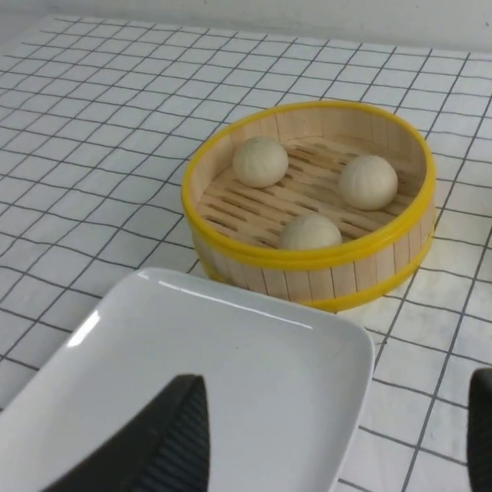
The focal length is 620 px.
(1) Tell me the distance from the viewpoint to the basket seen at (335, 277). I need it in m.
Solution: 0.476
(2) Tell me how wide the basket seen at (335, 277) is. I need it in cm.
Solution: 21.0
